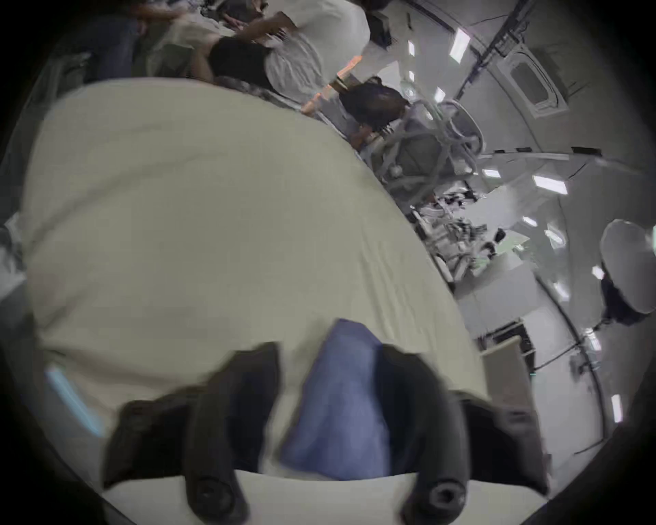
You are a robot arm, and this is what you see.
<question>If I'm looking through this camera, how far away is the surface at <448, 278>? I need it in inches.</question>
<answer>The depth is 109.8 in.</answer>
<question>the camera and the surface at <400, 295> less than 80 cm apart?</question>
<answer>yes</answer>
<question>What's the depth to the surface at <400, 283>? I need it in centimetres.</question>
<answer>About 44.2 cm.</answer>
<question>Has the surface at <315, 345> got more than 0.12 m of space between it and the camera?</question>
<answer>yes</answer>
